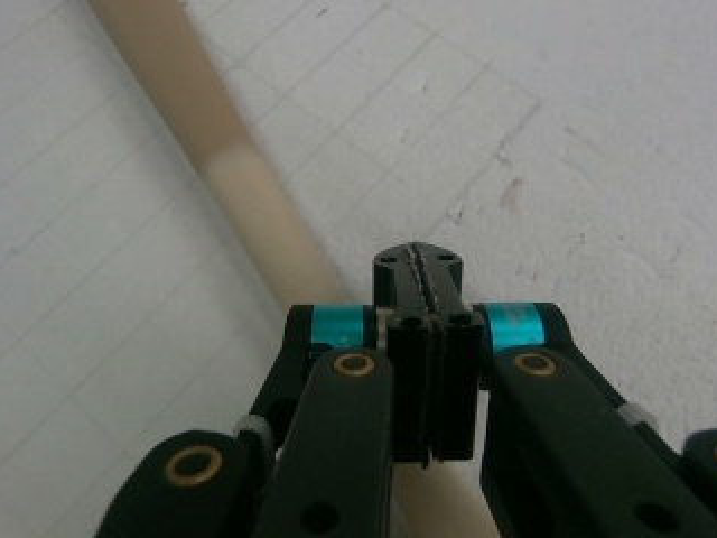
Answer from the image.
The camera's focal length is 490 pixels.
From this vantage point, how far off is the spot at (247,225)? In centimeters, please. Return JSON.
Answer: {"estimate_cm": 12.9}
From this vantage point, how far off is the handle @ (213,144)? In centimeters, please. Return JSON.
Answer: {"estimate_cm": 13.7}
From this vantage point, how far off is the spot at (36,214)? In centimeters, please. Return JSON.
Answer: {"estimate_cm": 13.0}
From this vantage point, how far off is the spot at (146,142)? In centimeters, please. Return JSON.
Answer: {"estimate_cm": 13.8}
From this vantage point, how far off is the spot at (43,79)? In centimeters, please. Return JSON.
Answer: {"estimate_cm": 14.4}
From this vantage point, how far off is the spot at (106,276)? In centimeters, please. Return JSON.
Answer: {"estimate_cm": 12.4}
